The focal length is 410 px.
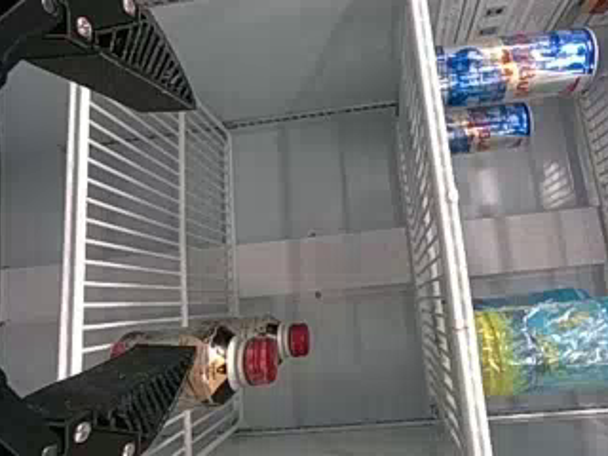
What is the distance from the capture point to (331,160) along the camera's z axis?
26.54 inches

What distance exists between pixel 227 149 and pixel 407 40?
0.346m

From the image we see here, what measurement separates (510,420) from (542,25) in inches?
19.59

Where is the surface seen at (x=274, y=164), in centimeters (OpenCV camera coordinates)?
(-4.7, -10.5, 69.0)

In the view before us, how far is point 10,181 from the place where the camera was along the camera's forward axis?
2.589 ft

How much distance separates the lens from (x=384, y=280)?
60.5 cm

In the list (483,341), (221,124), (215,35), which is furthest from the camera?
(221,124)

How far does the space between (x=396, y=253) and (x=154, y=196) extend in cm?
40.3

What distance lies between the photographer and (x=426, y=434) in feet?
1.660

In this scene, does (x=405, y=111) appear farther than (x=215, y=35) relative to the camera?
Yes

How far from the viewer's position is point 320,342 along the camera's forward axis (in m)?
0.625

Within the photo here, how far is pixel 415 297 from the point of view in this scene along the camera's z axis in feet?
1.998

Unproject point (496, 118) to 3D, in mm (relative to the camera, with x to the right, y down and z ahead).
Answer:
(218, -124, 445)

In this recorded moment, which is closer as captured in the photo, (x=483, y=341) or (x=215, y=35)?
(x=483, y=341)

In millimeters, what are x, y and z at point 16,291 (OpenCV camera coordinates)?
(-466, 104, 717)

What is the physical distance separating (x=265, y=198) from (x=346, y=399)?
0.336 m

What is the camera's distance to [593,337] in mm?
274

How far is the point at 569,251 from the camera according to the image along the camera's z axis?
0.556 m

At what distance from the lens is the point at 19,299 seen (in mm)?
714

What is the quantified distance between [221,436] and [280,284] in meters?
0.217

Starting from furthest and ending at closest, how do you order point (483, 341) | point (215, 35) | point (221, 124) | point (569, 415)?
point (221, 124)
point (569, 415)
point (215, 35)
point (483, 341)

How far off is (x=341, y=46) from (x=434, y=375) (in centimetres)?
43.3

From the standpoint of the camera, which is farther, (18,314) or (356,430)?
(18,314)
